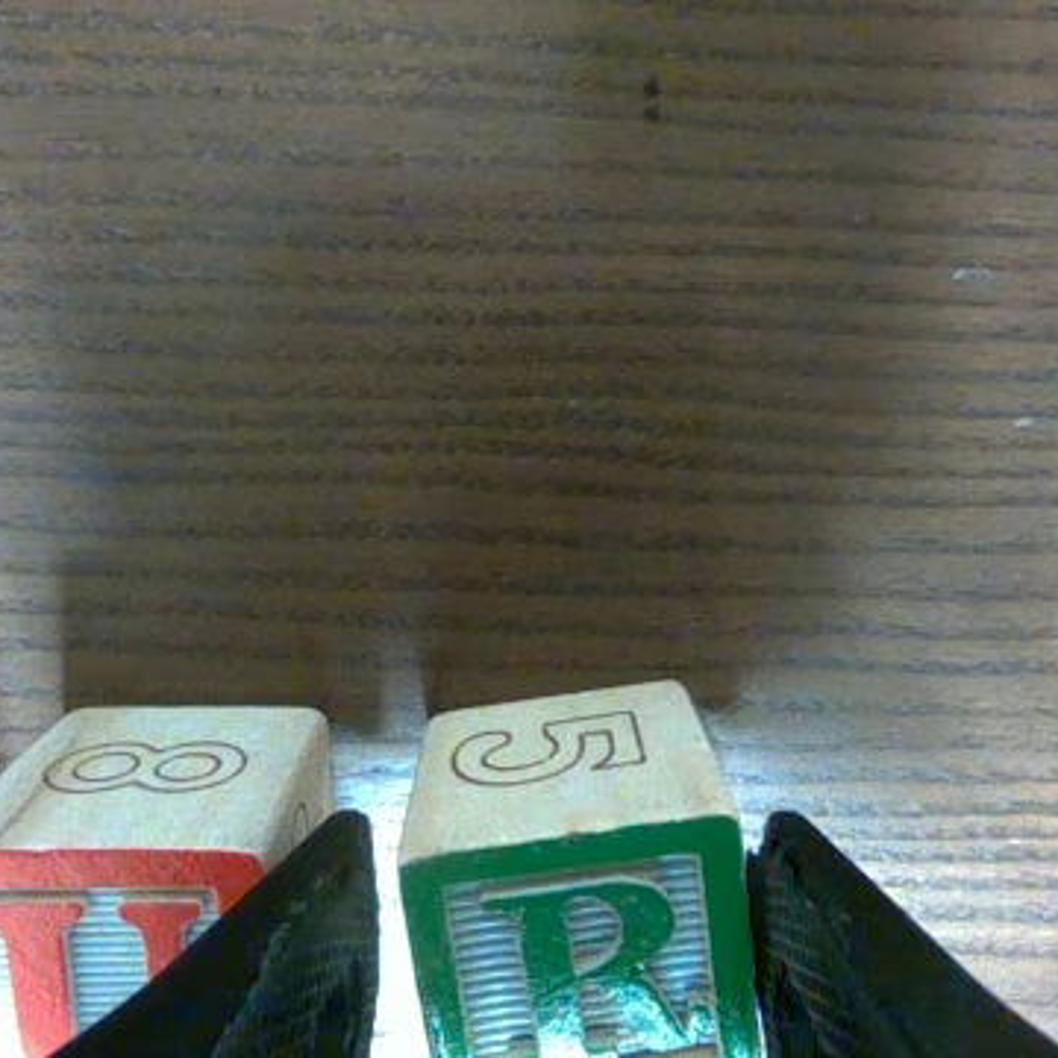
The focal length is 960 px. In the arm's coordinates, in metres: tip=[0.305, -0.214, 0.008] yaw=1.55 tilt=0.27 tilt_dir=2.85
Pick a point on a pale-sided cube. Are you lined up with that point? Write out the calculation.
Pale-sided cube: at (571, 850)
Spot straight below the gripper: (547, 867)
Gap right in the image ≈ 0.002 m
Gap up in the image ≈ 0.009 m
Image right, in the arm's axes = (cos(yaw), sin(yaw)) = (cos(1.55), sin(1.55)) = (0.021, 1.000)
Image up, in the arm's axes = (-sin(yaw), cos(yaw)) = (-1.000, 0.021)
Move = gap right × image right + gap up × image up = 0.002 × (0.021, 1.000) + 0.009 × (-1.000, 0.021) = (-0.009, 0.002) m
Target = tip + move = (0.305, -0.214) + (-0.009, 0.002) = (0.296, -0.212) m
Distance to move = √((-0.009)² + 0.002²) = 0.009 m
Lined up (within 0.02 m)? 0.009 < 0.02, so yes
